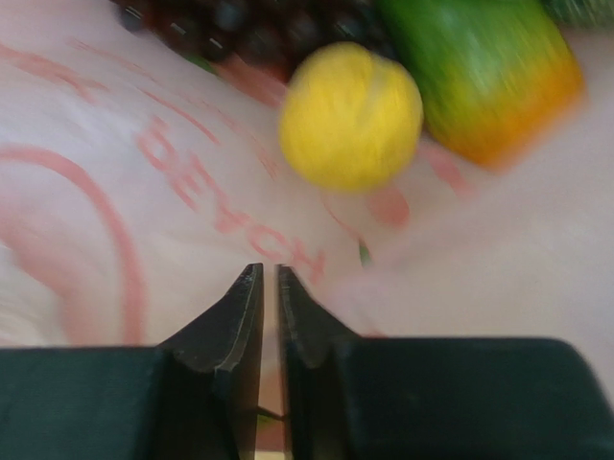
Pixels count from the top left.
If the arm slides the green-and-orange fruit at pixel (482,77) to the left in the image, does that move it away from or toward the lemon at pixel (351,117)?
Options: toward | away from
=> toward
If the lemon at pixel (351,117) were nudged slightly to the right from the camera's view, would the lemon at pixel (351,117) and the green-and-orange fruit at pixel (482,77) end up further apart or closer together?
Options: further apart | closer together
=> closer together
